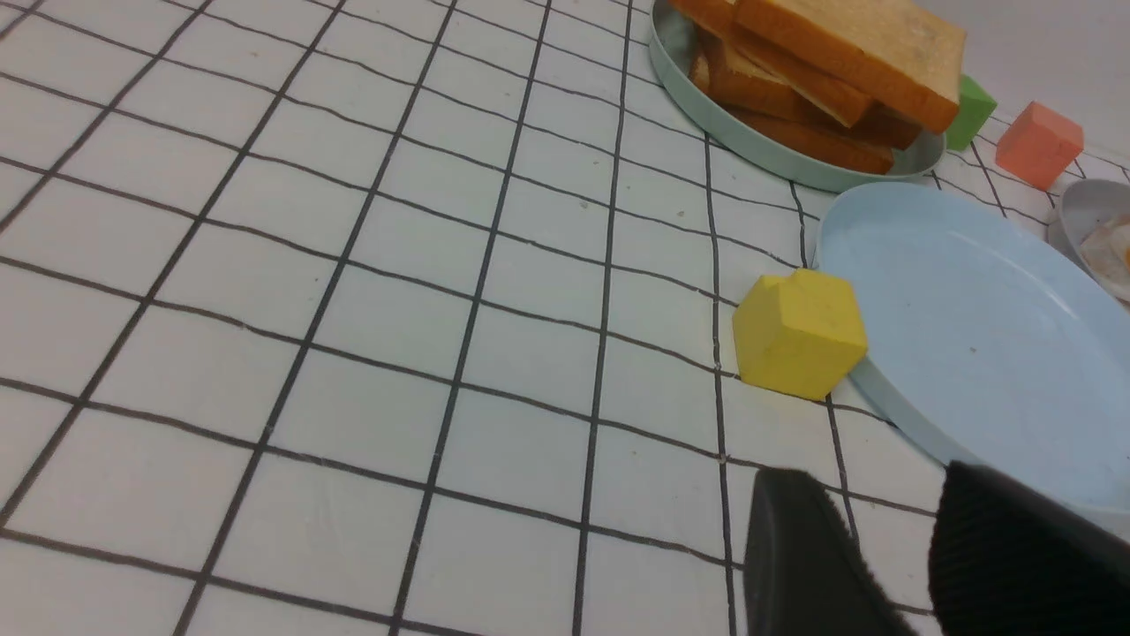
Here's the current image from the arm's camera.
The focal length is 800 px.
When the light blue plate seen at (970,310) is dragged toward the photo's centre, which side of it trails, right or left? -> Right
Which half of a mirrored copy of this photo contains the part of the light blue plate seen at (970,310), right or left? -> Left
